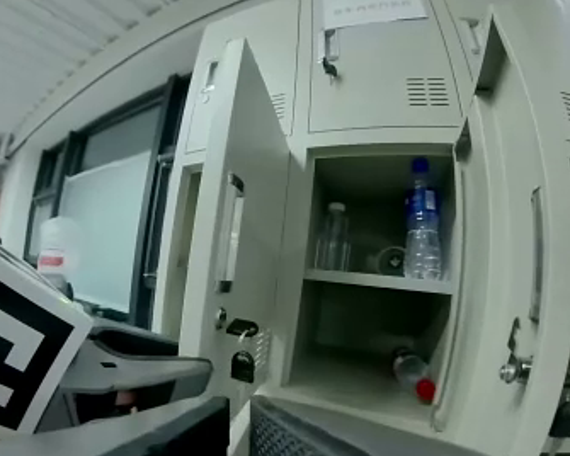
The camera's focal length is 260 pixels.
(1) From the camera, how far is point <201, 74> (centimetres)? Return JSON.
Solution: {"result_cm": 63.4}
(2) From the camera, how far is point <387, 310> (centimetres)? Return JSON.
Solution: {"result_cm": 70.8}
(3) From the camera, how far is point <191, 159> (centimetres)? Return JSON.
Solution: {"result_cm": 57.2}
